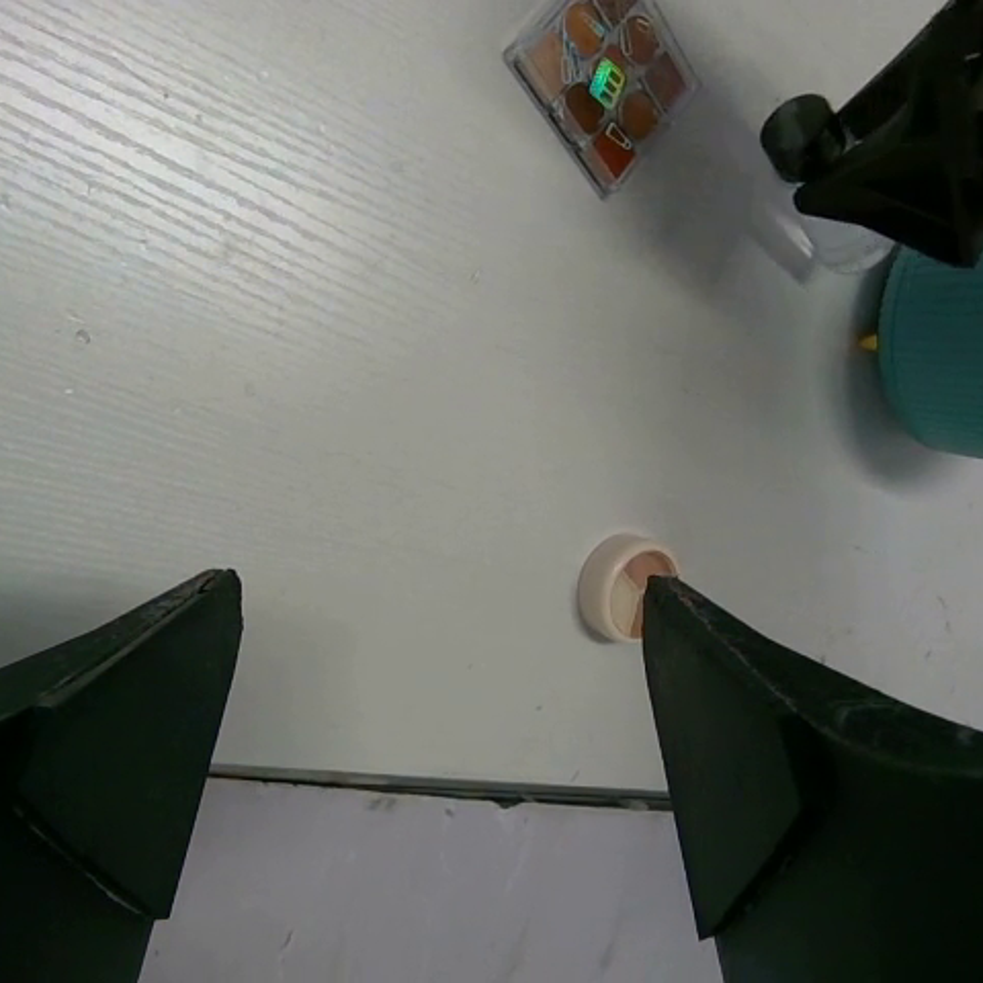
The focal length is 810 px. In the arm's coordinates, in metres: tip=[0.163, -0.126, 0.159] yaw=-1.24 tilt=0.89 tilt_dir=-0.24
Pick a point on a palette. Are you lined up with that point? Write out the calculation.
Palette: at (601, 66)
Spot straight below the gripper: (207, 486)
Error right in the picture ≈ 0.159 m
Error up in the picture ≈ 0.158 m
Picture right, in the arm's axes = (cos(yaw), sin(yaw)) = (cos(-1.24), sin(-1.24)) = (0.325, -0.946)
Picture up, in the arm's axes = (-sin(yaw), cos(yaw)) = (0.946, 0.325)
Move = error right * picture right + error up * picture up = 0.159 * (0.325, -0.946) + 0.158 * (0.946, 0.325) = (0.201, -0.099) m
Goal = tip + move = (0.163, -0.126) + (0.201, -0.099) = (0.364, -0.225) m
Length of the move = sqrt(0.201^2 + (-0.099)^2) = 0.224 m
Lined up (within 0.02 m)? 0.224 >= 0.02, so no
